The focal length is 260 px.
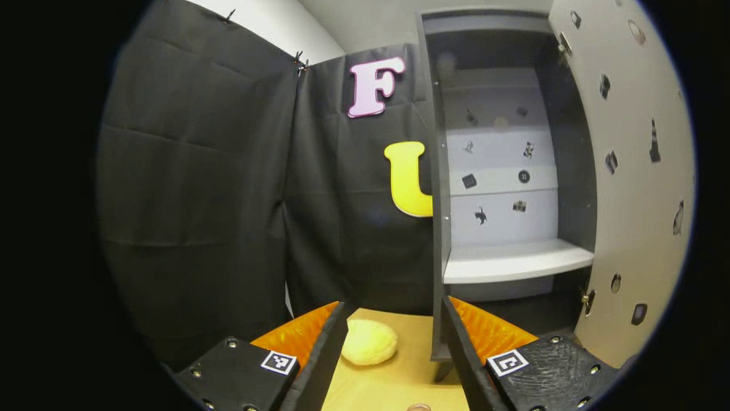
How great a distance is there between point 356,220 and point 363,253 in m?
0.15

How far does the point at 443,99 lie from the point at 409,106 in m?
0.31

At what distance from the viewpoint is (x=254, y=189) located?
3.502ft

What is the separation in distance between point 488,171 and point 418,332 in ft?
2.13

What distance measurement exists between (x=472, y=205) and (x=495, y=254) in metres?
0.19

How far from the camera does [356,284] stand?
1.01 meters

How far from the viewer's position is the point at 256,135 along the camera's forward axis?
1.09 meters

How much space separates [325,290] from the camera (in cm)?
107.0

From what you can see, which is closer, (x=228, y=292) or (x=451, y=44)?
(x=451, y=44)

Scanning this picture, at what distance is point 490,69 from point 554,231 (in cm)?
61.2

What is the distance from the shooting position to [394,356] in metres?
0.62

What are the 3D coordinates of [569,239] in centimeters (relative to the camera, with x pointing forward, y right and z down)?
(49.3, 52.7, 12.2)

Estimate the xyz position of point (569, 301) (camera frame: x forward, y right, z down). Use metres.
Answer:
(0.441, 0.508, 0.307)

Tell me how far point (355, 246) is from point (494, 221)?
559 mm

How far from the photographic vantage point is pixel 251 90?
1057mm

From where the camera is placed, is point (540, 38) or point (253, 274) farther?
point (253, 274)

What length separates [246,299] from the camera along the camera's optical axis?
0.93 meters

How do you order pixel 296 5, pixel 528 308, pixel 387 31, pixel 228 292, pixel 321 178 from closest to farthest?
1. pixel 528 308
2. pixel 228 292
3. pixel 321 178
4. pixel 296 5
5. pixel 387 31

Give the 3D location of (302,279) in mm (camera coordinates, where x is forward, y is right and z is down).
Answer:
(1110, -295, 396)

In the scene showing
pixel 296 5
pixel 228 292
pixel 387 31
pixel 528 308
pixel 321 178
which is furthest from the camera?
pixel 387 31

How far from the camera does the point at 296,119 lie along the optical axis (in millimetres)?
1254

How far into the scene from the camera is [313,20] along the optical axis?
6.386 feet

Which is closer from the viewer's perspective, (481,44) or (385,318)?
(481,44)
